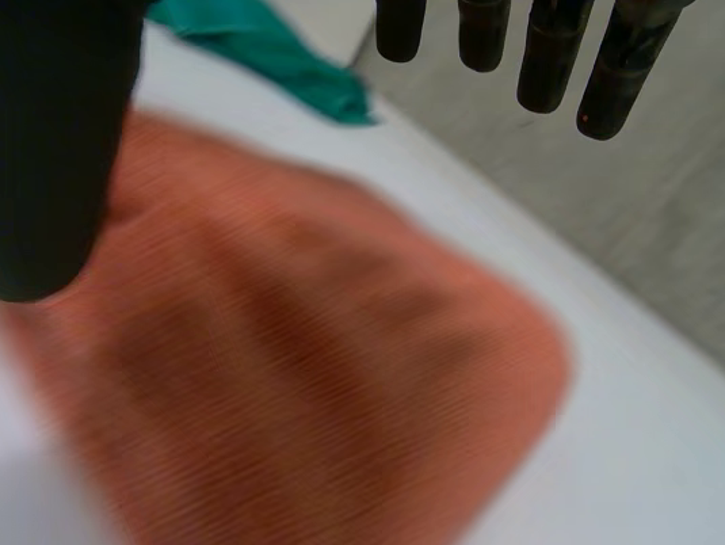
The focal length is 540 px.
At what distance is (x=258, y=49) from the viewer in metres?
0.572

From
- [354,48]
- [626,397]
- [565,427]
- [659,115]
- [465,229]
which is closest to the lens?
[565,427]

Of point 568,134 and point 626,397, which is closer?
point 626,397

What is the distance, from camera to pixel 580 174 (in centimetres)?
69.7

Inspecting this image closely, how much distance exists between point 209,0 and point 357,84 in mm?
191

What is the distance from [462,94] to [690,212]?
36.9cm

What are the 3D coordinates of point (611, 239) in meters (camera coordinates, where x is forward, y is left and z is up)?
(0.672, -0.319, 0.043)

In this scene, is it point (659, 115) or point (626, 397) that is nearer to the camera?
point (626, 397)

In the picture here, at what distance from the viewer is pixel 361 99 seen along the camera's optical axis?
64.8 centimetres

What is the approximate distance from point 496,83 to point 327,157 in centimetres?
40.8

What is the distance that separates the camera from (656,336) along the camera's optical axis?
1.839 feet

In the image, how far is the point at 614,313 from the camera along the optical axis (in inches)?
21.42

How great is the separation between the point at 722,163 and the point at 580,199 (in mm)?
165

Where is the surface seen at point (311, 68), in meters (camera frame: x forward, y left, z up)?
(0.587, 0.057, 0.226)

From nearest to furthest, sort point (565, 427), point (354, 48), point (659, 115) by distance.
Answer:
point (565, 427) < point (659, 115) < point (354, 48)

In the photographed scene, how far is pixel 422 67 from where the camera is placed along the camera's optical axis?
34.01 inches

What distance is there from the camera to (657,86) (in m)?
0.630

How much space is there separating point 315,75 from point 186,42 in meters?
0.137

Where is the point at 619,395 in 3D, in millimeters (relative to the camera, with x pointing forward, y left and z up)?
(376, -184, -87)

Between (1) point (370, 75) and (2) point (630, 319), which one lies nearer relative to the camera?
(2) point (630, 319)

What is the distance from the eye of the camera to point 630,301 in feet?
2.085

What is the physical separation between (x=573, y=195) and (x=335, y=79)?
34.8 centimetres

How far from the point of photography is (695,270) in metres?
0.608
